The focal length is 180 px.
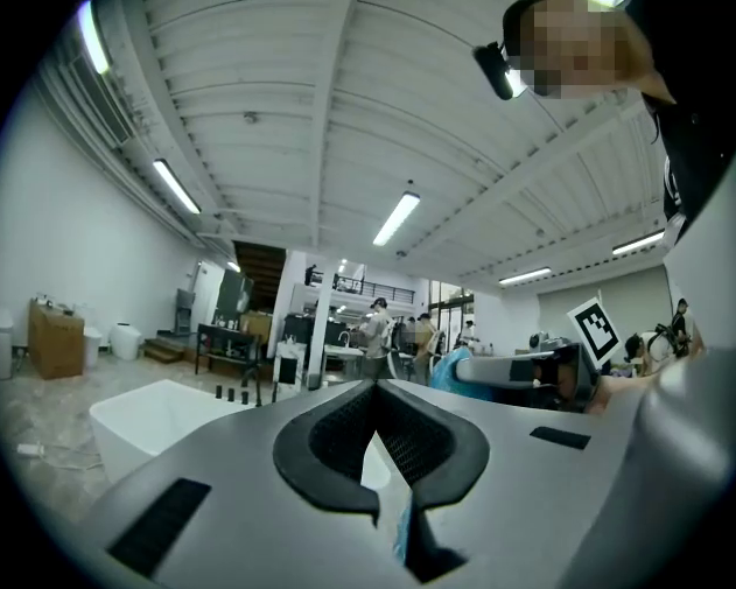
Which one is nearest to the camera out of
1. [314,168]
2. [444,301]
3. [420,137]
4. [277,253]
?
[420,137]

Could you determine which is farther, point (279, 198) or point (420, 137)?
point (279, 198)

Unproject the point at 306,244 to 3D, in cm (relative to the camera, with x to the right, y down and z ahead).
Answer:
(-126.5, -102.7, 343.7)

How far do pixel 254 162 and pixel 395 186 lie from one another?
5.686ft

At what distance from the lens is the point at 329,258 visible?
3.537 metres

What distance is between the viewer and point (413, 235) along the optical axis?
9.682 ft

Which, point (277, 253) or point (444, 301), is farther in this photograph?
point (444, 301)

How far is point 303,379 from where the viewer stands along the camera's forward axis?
2.993 meters

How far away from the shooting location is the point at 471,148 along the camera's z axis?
1225 mm

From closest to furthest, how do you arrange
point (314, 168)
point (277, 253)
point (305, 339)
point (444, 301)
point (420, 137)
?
point (420, 137), point (314, 168), point (305, 339), point (277, 253), point (444, 301)

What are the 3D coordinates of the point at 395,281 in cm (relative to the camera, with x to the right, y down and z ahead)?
(80.4, -36.9, 501.2)

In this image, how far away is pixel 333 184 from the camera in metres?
2.000

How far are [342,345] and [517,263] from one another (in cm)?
395.2

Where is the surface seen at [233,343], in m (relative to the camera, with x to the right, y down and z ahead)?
(-2.369, 0.867, 2.640)

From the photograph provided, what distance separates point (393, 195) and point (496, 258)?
2657 mm

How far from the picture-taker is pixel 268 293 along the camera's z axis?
4.175m

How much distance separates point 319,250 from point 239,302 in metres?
1.934

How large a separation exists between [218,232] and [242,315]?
1867mm

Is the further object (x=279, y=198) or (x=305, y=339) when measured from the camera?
(x=305, y=339)

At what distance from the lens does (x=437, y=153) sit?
54.38 inches

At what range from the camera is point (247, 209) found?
8.202 ft

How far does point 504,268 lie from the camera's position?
10.815ft

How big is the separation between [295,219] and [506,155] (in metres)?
2.921
